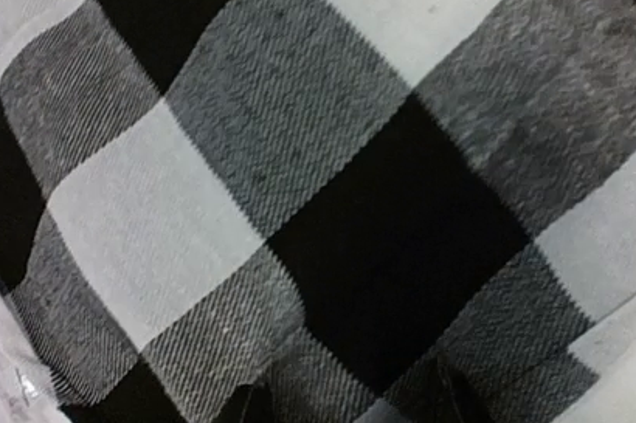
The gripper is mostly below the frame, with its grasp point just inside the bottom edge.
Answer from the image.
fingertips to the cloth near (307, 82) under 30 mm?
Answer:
No
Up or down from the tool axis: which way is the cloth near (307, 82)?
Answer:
Up
